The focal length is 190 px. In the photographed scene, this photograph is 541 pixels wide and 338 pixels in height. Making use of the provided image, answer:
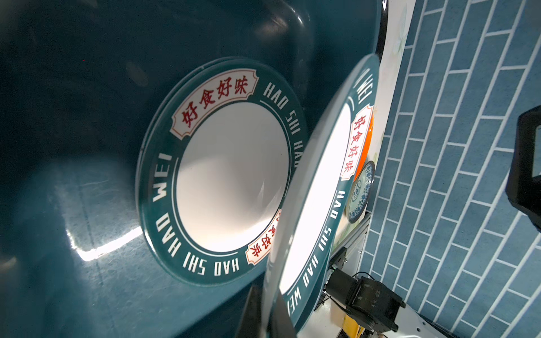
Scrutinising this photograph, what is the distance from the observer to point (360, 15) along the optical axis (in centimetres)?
15.4

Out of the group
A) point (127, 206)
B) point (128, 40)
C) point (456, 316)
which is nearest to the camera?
point (128, 40)

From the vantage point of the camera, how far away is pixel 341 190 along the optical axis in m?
0.188

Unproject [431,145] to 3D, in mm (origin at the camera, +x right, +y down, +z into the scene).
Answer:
(466, -102, 522)

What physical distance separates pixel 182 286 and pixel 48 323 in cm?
8.5

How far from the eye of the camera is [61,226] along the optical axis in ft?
0.346

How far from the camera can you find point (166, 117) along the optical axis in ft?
0.373

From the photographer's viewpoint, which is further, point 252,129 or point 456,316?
point 456,316

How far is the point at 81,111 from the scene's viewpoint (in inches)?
3.90

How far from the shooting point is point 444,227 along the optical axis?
1.793 ft

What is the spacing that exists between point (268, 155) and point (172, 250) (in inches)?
4.54

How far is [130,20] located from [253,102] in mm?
87

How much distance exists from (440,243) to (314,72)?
65.8 centimetres

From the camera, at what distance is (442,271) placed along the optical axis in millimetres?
577

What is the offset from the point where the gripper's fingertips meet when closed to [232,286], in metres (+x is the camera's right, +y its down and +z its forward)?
(-0.036, 0.064, 0.136)

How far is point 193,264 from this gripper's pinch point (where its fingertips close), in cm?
8.4

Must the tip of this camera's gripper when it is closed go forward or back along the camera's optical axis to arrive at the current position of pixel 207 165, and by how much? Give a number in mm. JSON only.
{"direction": "forward", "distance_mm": 53}

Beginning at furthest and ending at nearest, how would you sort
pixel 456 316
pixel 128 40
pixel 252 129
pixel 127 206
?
pixel 456 316 > pixel 252 129 > pixel 127 206 > pixel 128 40

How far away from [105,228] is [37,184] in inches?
1.57

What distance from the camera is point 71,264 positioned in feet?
0.372

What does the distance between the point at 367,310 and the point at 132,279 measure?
1.365 ft

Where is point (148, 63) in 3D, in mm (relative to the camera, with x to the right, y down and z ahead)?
(-68, -68, 113)

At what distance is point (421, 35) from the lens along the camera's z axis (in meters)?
0.485

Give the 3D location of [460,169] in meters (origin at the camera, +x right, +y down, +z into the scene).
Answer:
(0.515, -0.037, 0.494)

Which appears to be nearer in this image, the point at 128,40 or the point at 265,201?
the point at 128,40

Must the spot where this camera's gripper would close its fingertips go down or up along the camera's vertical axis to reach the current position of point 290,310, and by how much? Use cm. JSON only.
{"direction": "down", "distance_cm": 4.3}
